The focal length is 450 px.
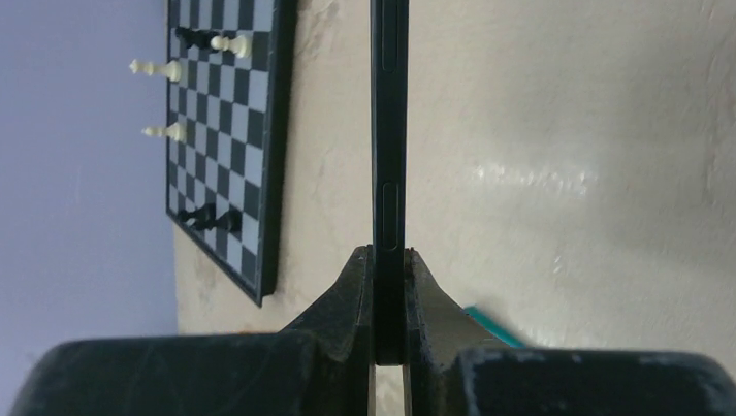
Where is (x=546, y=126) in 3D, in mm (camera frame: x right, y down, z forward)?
(92, -42, 224)

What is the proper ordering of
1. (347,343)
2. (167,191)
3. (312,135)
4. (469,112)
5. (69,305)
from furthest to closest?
(69,305) → (167,191) → (312,135) → (469,112) → (347,343)

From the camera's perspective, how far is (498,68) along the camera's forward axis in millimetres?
243

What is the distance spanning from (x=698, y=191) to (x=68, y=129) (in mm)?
777

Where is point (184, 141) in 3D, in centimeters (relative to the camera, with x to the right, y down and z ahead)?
(-23.8, -8.6, 59.5)

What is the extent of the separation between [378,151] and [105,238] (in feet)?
2.51

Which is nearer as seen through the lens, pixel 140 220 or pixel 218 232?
pixel 218 232

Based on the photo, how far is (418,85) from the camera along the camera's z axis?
0.29m

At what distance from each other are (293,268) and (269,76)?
0.589ft

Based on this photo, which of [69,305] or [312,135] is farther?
[69,305]

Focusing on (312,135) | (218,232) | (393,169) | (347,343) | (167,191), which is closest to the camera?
(347,343)

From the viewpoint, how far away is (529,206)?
23.6cm

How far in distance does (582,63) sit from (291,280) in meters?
0.33

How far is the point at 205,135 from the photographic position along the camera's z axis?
1.745 feet

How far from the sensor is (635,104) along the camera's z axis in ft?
0.62

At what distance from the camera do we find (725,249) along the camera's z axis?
169 mm

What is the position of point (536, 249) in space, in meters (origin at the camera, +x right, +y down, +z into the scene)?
(0.090, 0.022, 0.234)

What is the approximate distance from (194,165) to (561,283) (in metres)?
0.47

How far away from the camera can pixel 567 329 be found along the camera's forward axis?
0.22 m

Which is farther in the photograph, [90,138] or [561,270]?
[90,138]

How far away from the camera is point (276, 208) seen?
439 mm

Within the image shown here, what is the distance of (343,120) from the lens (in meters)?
0.36

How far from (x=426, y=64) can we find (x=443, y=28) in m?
0.02
